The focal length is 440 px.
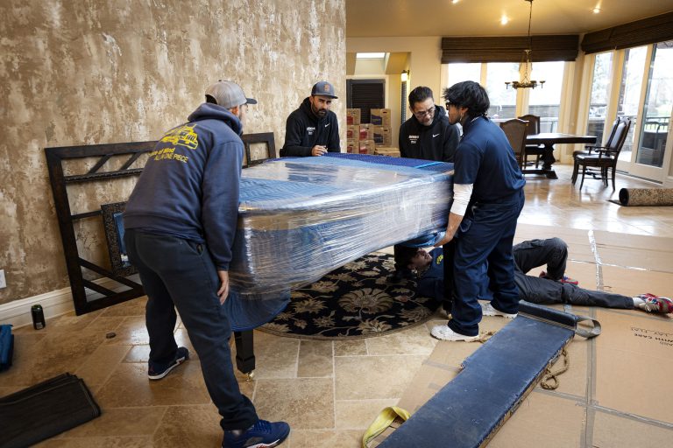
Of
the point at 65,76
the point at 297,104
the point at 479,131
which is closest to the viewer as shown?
the point at 479,131

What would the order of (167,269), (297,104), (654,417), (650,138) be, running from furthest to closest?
(650,138) → (297,104) → (654,417) → (167,269)

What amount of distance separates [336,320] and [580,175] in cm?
663

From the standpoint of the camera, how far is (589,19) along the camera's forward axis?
7688 millimetres

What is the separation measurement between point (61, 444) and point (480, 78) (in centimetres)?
929

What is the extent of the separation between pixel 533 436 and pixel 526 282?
1146 millimetres

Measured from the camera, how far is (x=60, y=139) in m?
2.64

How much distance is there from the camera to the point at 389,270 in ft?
11.1

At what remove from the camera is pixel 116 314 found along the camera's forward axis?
9.07 ft

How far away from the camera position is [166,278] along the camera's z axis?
1441mm

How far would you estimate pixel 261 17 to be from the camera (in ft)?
11.6

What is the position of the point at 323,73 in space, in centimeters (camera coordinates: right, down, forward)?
(-12, -140, 409)

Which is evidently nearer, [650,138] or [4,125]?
[4,125]

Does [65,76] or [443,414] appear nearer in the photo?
[443,414]

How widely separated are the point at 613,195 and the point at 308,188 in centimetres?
573

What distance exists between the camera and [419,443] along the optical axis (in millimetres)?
1510

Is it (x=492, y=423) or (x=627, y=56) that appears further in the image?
(x=627, y=56)

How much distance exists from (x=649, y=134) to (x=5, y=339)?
27.6ft

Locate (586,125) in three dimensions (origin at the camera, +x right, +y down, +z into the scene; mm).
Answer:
(4903, -1932, 8680)

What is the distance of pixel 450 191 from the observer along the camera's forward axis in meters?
2.25

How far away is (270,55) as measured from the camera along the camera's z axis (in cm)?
367

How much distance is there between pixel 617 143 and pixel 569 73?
335 cm

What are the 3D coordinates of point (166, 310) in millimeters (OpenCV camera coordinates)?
(-726, 368, 1886)
